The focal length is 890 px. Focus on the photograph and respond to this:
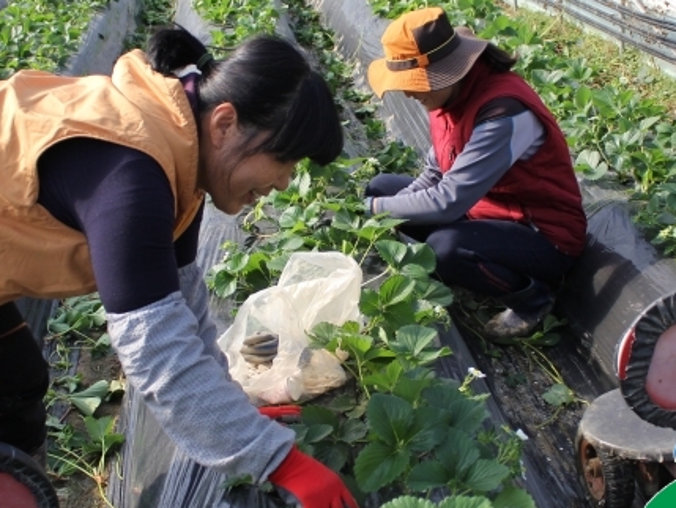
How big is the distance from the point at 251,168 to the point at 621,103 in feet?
8.50

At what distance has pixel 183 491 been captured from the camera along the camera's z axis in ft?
6.43

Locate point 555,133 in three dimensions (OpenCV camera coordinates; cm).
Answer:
(71, -39, 287)

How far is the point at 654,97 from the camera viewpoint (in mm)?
4510

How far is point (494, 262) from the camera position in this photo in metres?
3.00

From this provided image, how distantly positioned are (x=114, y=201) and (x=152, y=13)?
7.82 metres

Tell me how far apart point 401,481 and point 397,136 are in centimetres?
311

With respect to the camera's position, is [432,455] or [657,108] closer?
[432,455]

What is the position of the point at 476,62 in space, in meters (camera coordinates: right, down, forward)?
(0.44, -0.61, 2.83)

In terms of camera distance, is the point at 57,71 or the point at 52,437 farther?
the point at 57,71

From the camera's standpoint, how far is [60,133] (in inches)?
56.0

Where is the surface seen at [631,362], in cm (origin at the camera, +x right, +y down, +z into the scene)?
(47, 17, 140)

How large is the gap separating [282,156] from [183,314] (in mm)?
331

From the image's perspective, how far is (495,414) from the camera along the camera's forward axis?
257 cm

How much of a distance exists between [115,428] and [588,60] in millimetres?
3583

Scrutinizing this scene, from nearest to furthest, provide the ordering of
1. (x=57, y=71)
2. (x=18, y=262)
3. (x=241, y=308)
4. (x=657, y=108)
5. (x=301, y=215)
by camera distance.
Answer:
(x=18, y=262) → (x=241, y=308) → (x=301, y=215) → (x=657, y=108) → (x=57, y=71)

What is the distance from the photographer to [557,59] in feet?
15.3

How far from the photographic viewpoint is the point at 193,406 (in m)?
1.46

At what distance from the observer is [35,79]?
65.0 inches

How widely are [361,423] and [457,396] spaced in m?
0.26

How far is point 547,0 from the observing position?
20.3 ft

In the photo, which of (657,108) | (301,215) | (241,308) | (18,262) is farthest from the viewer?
(657,108)
